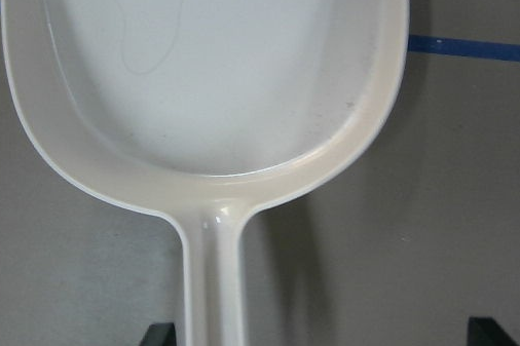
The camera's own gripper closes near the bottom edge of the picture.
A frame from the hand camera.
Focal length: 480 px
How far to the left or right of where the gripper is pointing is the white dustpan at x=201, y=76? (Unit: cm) left 6.0 centimeters
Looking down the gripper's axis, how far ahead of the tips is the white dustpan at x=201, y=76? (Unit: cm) 13.4 centimeters
